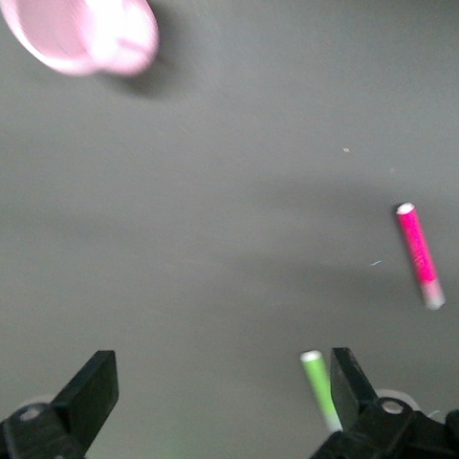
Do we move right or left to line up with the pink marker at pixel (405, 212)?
right

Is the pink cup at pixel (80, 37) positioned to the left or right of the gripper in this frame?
left

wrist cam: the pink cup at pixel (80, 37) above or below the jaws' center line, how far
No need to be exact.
up: 9 inches

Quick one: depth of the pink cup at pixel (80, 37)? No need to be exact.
14 inches

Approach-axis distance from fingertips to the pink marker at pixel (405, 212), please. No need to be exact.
10 inches

